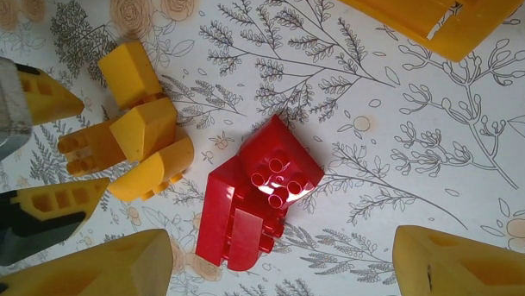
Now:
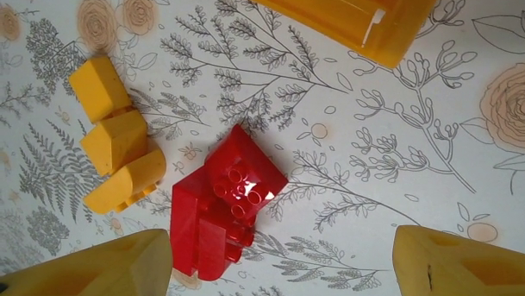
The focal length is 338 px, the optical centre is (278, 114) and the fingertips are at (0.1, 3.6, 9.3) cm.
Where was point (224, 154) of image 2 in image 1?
[263, 143]
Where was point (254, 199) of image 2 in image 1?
[294, 189]
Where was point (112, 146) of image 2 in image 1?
[145, 132]
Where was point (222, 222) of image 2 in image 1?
[259, 211]
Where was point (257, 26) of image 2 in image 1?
[305, 17]
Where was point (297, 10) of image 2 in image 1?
[361, 0]
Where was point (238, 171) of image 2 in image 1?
[279, 160]
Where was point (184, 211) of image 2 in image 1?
[218, 200]
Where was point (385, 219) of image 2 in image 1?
[423, 213]
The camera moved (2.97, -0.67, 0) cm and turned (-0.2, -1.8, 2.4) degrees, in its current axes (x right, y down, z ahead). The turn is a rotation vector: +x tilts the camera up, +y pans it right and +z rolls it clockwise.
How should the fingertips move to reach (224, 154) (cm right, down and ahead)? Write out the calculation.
Match in image 1: (263, 143)
Lens distortion: small
Without the rotation = (263, 143) rotated by (0.2, 1.8, -2.4) degrees = (275, 142)
Disparity in x = 275 - 224 = 51 px
Pixels from centre = 275 - 278 = -3 px
Depth = (focal length * move right - pixels from centre * move ahead) / disparity = (338 * 2.97 - (-3) * 0) / 51 = (1003.86 - 0) / 51 = 1003.86 / 51 = 19.7 cm
Right of the camera = (x - centre x) * depth / focal length = (224 - 278) * 19.7 / 338 = -3.1 cm
Down from the camera = (y - centre y) * depth / focal length = (154 - 114) * 19.7 / 338 = 2.3 cm
Offset = (right, down, depth) - fingertips = (-3.1, 2.3, 19.7) - (0.1, 3.6, 9.3) = (-3.2, -1.3, 10.4) cm
Is that point where the fingertips would close? no
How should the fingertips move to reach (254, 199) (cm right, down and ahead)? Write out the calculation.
Match in image 1: (294, 189)
Lens distortion: small
Without the rotation = (294, 189) rotated by (0.2, 1.8, -2.4) degrees = (308, 187)
Disparity in x = 308 - 254 = 54 px
Pixels from centre = 308 - 278 = 30 px
Depth = (focal length * move right - pixels from centre * move ahead) / disparity = (338 * 2.97 - 30 * 0) / 54 = (1003.86 - 0) / 54 = 1003.86 / 54 = 18.6 cm
Right of the camera = (x - centre x) * depth / focal length = (254 - 278) * 18.6 / 338 = -1.3 cm
Down from the camera = (y - centre y) * depth / focal length = (199 - 114) * 18.6 / 338 = 4.7 cm
Offset = (right, down, depth) - fingertips = (-1.3, 4.7, 18.6) - (0.1, 3.6, 9.3) = (-1.4, 1.1, 9.3) cm
Is that point where the fingertips would close? no
